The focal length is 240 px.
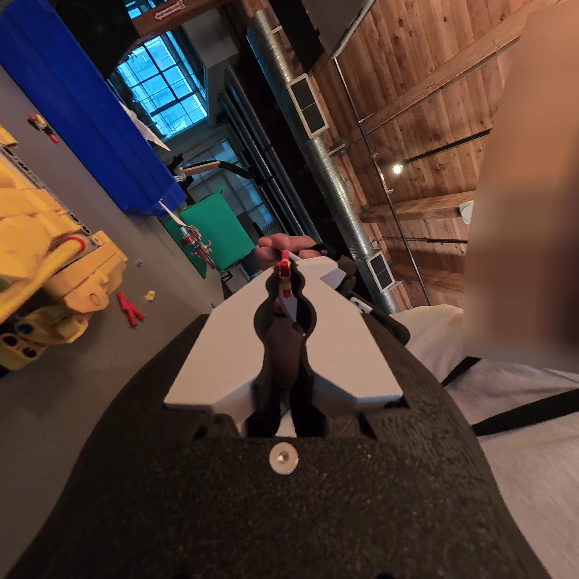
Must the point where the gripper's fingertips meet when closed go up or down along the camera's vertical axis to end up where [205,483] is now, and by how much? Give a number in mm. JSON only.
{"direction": "down", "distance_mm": 51}

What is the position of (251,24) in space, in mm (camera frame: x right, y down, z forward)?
(-459, -3234, 2969)

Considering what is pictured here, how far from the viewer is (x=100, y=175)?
391 mm

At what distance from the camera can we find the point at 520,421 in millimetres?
216

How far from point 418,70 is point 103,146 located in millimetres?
3362

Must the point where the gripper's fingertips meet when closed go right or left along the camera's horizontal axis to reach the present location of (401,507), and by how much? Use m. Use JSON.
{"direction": "right", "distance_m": 0.020}

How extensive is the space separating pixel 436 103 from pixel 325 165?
143.8cm

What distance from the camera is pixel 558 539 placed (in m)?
0.154

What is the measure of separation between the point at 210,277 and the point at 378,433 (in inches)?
35.78

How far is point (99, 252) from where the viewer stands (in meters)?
0.142

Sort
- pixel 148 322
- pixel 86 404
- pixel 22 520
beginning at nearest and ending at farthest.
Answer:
pixel 22 520, pixel 86 404, pixel 148 322

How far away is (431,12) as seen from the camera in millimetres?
2155

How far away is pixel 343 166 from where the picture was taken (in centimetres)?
421.0

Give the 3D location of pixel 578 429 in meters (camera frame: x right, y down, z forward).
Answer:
(0.233, 0.113, 0.196)

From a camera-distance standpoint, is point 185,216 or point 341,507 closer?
point 341,507

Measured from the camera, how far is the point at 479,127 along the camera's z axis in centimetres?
234.7

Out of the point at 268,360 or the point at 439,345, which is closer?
the point at 268,360

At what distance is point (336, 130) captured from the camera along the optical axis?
4.021 meters

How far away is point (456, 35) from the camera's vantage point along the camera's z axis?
6.878 feet

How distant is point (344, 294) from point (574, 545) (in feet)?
0.738

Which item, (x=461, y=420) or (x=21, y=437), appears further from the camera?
(x=21, y=437)

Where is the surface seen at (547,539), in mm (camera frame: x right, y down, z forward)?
(166, 161, 156)

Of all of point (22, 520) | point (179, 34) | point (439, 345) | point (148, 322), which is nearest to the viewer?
point (22, 520)

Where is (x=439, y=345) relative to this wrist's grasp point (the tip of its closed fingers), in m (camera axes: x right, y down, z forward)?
(0.197, 0.088, 0.165)

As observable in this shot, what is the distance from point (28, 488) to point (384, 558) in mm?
126

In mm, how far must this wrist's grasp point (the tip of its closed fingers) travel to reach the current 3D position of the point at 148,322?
182

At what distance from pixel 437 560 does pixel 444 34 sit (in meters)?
3.419
